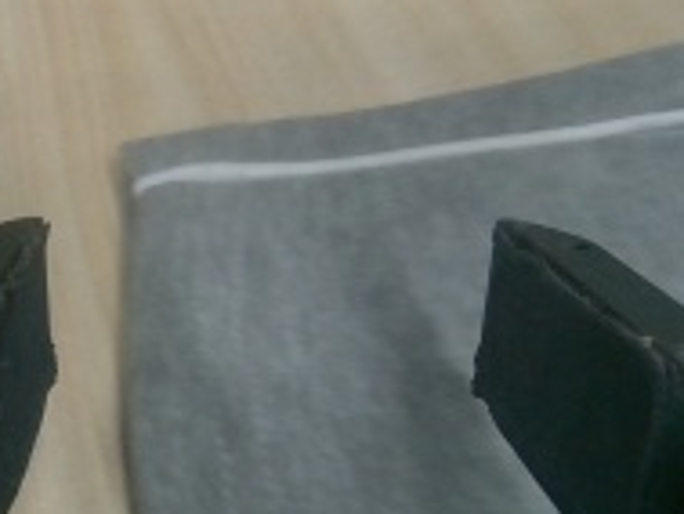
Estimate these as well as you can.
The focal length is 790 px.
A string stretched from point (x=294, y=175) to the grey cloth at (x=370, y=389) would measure 42 mm.
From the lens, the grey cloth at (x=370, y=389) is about 127 mm away.
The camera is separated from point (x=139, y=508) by 115 mm.
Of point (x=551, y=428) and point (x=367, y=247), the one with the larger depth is point (x=367, y=247).
